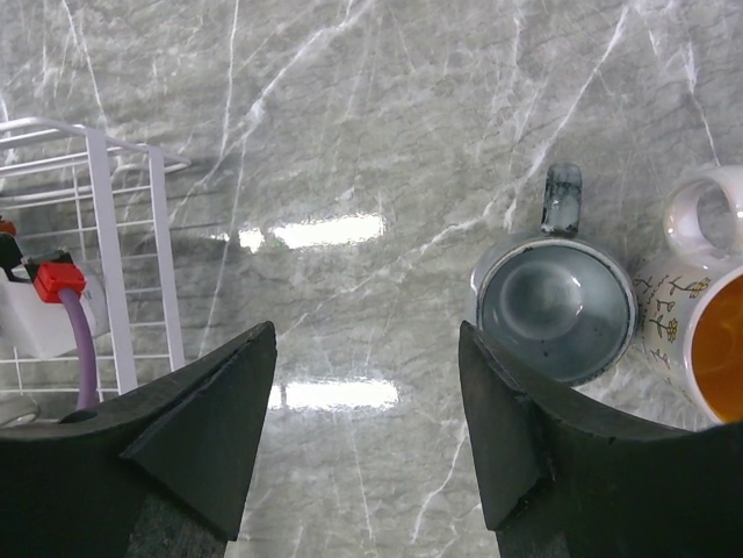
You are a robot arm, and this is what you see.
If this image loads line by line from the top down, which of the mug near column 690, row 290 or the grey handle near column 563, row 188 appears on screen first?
the grey handle
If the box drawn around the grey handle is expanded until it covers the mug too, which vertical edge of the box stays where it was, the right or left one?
left
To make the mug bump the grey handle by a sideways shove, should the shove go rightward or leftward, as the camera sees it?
leftward
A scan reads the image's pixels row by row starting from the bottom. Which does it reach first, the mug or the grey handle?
the mug
